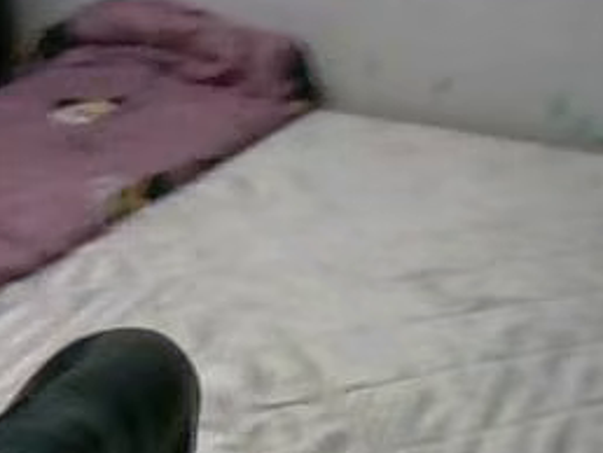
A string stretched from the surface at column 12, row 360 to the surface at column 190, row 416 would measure 0.814 m.
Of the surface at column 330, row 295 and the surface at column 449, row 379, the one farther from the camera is the surface at column 330, row 295.
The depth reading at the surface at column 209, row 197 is 1.224 m.
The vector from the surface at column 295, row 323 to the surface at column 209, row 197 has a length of 0.336 m.
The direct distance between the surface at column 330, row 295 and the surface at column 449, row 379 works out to 0.191 m.
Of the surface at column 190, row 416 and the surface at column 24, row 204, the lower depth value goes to the surface at column 190, row 416.
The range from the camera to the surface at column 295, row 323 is 0.934 m.
